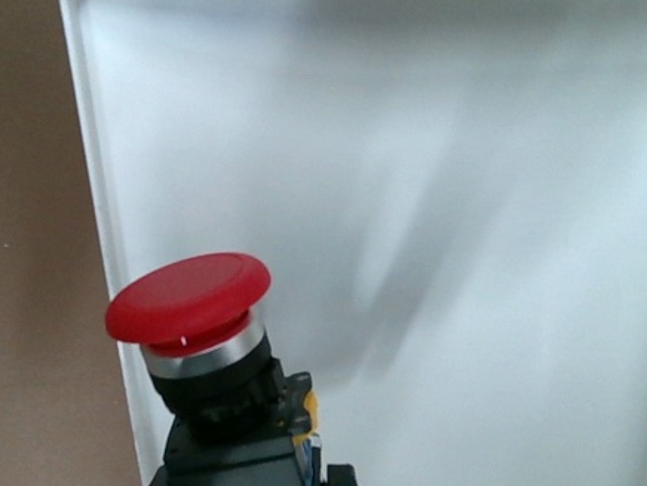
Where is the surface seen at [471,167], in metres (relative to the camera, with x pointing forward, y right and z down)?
(0.264, 0.066, -0.034)

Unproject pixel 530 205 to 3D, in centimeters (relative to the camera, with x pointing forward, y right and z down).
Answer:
(27.1, 9.5, -1.7)

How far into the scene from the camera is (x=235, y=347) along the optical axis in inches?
5.30

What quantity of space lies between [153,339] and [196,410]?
21mm

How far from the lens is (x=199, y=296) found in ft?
0.444

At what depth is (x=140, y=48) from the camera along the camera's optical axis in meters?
0.243

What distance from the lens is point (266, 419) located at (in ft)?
0.464

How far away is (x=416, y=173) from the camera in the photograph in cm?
26.3

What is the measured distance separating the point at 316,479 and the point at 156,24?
0.193 metres

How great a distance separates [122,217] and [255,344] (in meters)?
0.141

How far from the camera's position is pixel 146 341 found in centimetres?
13.3

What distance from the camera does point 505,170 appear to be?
0.873ft

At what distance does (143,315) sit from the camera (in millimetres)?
134

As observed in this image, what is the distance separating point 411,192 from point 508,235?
2.01 inches

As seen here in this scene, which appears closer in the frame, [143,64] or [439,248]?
[143,64]

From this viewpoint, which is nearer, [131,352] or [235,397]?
[235,397]

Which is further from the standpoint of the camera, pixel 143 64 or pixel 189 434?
pixel 143 64

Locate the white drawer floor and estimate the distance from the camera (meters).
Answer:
(451,177), 0.265 meters
